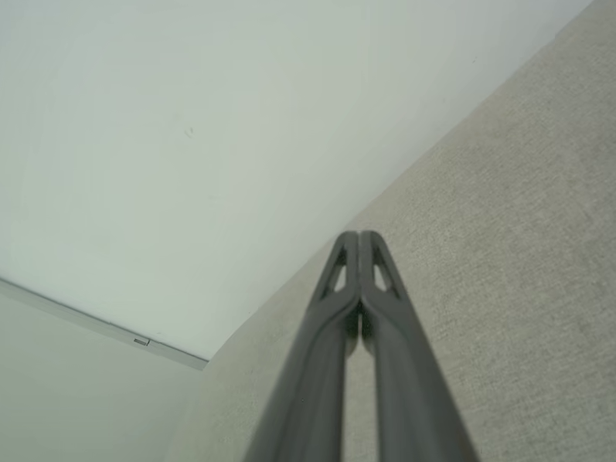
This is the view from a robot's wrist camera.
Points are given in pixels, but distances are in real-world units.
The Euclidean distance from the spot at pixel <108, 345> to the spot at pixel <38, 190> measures 18.1 inches.
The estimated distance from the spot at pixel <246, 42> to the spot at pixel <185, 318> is 27.8 inches.
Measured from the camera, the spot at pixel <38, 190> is 31.5 inches away.
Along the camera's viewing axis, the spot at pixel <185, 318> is 39.5 inches out.
